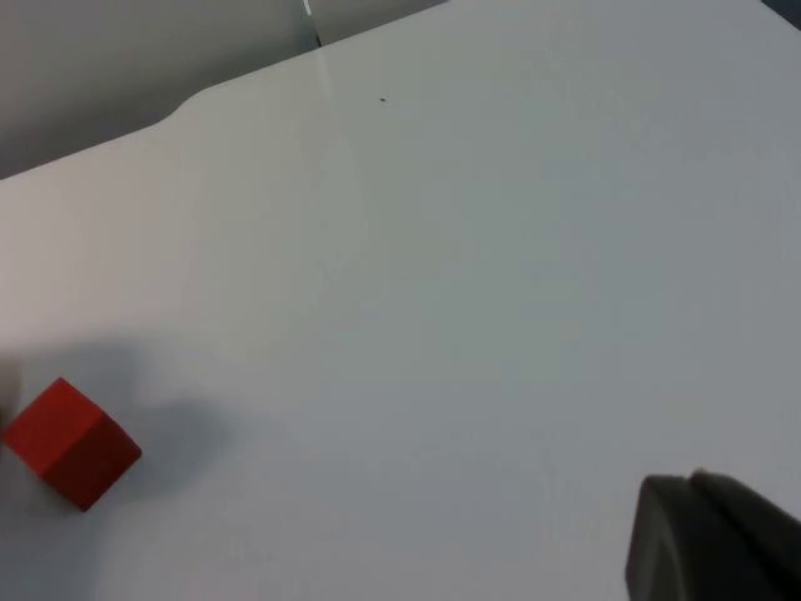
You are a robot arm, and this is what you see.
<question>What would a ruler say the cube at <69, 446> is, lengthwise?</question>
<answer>69 mm</answer>
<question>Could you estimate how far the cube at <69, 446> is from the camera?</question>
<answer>439 mm</answer>
